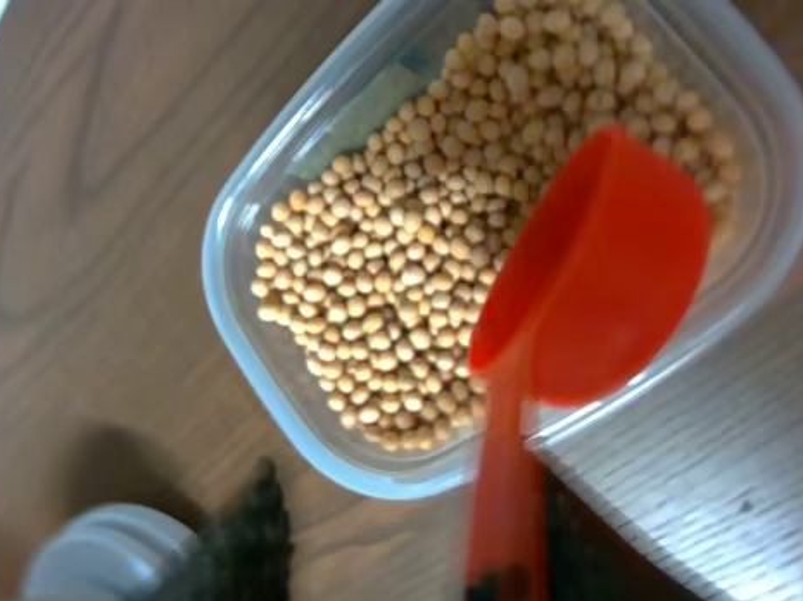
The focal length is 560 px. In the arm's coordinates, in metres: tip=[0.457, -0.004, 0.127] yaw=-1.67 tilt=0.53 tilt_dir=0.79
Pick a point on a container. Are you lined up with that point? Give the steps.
Container: at (377, 71)
Where the gripper would land: (532, 365)
Error right in the image ≈ -0.033 m
Error up in the image ≈ 0.094 m
Image right, in the arm's axes = (cos(yaw), sin(yaw)) = (cos(-1.67), sin(-1.67)) = (-0.099, -0.995)
Image up, in the arm's axes = (-sin(yaw), cos(yaw)) = (0.995, -0.099)
Move = error right × image right + error up × image up = -0.033 × (-0.099, -0.995) + 0.094 × (0.995, -0.099) = (0.097, 0.024) m
Goal = tip + move = (0.457, -0.004) + (0.097, 0.024) = (0.554, 0.020) m
Distance to move = √(0.097² + 0.024²) = 0.100 m
Lined up (within 0.02 m)? 0.100 ≥ 0.02, so no
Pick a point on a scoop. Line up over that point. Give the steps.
Scoop: at (600, 278)
Where the gripper would land: (532, 365)
Error right in the image ≈ 0.029 m
Error up in the image ≈ 0.038 m
Image right, in the arm's axes = (cos(yaw), sin(yaw)) = (cos(-1.67), sin(-1.67)) = (-0.099, -0.995)
Image up, in the arm's axes = (-sin(yaw), cos(yaw)) = (0.995, -0.099)
Move = error right × image right + error up × image up = 0.029 × (-0.099, -0.995) + 0.038 × (0.995, -0.099) = (0.035, -0.033) m
Goal = tip + move = (0.457, -0.004) + (0.035, -0.033) = (0.492, -0.037) m
Distance to move = √(0.035² + (-0.033)²) = 0.048 m
Already lined up (within 0.02 m)? 0.048 ≥ 0.02, so no
